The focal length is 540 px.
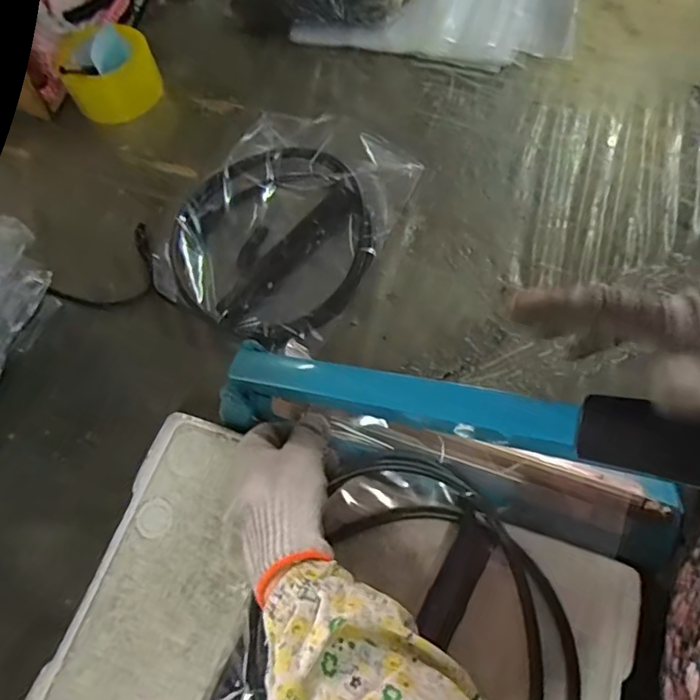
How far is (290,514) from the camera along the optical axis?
1.083 ft

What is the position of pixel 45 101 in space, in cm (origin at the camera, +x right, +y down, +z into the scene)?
(-39.7, -32.3, 70.0)

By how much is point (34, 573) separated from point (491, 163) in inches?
25.54

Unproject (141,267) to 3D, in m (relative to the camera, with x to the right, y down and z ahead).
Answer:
(-0.235, -0.092, 0.604)

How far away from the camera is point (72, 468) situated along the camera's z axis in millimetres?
522

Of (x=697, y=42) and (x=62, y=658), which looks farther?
(x=697, y=42)

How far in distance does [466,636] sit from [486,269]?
0.361m

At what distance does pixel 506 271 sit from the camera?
22.94 inches

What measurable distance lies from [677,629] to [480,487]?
0.502ft

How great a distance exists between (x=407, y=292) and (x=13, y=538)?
17.76 inches

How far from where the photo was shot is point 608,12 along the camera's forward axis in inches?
29.63

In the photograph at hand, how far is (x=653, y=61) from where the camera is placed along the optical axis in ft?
2.324

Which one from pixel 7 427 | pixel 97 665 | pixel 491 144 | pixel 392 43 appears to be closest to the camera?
pixel 97 665

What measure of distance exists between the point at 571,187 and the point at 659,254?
0.125 metres

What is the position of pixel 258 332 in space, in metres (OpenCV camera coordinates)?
(-0.095, -0.018, 0.556)

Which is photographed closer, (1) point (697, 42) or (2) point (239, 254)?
(2) point (239, 254)

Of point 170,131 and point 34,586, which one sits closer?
point 34,586

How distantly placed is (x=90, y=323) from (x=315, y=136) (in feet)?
1.108

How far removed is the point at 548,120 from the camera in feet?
2.212

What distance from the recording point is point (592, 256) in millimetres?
587

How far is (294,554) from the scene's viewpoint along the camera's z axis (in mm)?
308

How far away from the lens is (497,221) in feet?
2.021

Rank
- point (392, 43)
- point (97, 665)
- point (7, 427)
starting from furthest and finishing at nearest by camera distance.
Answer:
point (392, 43), point (7, 427), point (97, 665)
